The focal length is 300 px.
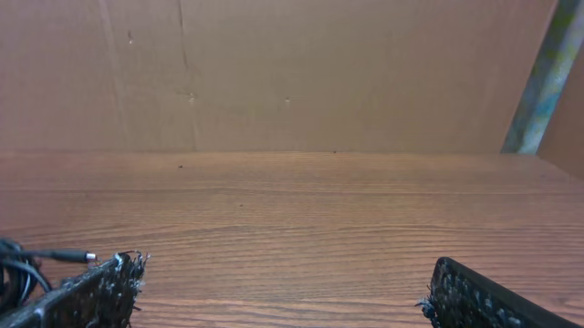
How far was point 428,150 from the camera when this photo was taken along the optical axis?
64.0 cm

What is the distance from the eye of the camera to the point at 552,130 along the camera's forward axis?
60.1 cm

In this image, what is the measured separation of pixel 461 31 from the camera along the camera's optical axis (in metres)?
0.540

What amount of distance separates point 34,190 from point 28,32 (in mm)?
296

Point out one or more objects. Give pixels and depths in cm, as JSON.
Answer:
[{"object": "brown cardboard wall", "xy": [292, 74], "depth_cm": 57.3}]

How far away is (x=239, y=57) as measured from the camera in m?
0.560

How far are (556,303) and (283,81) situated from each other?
1.636 ft

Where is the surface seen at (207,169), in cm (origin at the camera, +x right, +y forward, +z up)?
(-15.4, 55.8, -1.2)

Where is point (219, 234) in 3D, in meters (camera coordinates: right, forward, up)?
(-0.092, 0.389, -0.095)

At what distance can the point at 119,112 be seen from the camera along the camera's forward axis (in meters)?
0.601

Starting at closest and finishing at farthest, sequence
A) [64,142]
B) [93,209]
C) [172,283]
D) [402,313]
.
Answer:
[402,313], [172,283], [93,209], [64,142]

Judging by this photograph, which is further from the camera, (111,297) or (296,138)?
(296,138)

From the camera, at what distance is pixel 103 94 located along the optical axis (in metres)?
0.586

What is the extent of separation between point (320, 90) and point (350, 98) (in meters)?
0.063

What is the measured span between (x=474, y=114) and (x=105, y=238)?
2.259 feet

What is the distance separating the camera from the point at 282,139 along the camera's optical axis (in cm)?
62.8

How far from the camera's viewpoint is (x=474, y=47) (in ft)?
1.811

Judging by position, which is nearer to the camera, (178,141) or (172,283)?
(172,283)
